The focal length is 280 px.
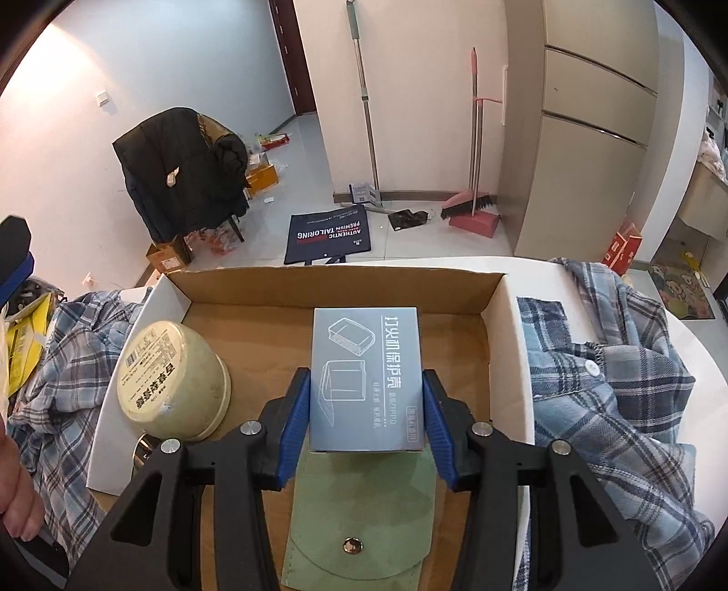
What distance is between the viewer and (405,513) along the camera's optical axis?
4.05 inches

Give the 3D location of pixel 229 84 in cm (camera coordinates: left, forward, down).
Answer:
(134.5, 192.1, -220.2)

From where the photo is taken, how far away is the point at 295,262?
4.387 ft

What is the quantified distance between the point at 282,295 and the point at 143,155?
1.33m

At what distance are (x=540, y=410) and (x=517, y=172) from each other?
1217 millimetres

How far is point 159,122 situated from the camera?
0.79 metres

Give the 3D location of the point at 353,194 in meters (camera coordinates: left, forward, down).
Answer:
(0.055, 1.534, -0.632)

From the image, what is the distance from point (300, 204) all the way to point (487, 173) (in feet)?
3.74

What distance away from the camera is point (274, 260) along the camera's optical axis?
1.38 m

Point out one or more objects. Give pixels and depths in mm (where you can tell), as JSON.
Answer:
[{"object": "round tub", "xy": [173, 378], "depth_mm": 117}, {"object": "plaid shirt", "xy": [614, 387]}, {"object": "felt pouch", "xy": [360, 514], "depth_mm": 106}, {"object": "small box", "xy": [369, 378], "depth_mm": 109}]

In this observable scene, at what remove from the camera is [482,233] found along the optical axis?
4.208 ft

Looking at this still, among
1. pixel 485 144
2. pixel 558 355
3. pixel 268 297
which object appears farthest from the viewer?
pixel 485 144

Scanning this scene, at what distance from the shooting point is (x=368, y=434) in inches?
3.94

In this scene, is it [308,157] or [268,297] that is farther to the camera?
[308,157]

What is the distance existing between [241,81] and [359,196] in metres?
2.26

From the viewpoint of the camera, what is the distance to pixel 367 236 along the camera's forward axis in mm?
1377

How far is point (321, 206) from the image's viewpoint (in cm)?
161.4

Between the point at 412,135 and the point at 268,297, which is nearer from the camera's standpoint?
the point at 268,297
